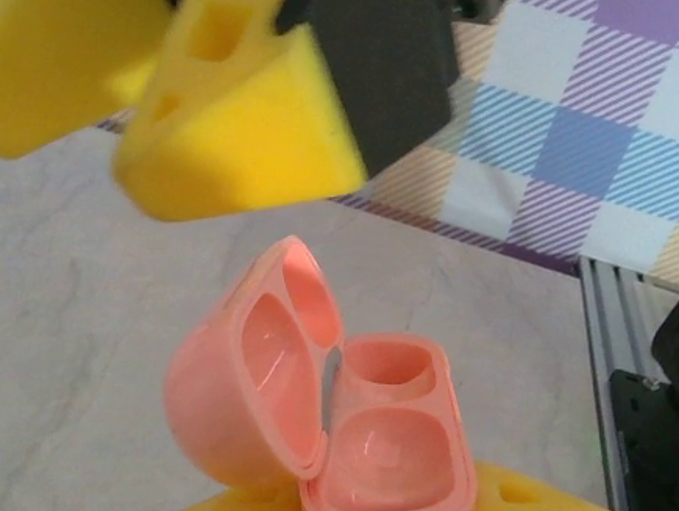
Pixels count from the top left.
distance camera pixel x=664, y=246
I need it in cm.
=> 69.2
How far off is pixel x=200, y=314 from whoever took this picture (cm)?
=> 50.7
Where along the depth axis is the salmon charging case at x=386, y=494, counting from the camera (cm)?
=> 7.4
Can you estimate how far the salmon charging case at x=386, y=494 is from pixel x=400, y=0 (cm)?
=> 7.7
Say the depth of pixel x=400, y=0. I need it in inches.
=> 4.0
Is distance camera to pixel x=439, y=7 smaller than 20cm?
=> yes
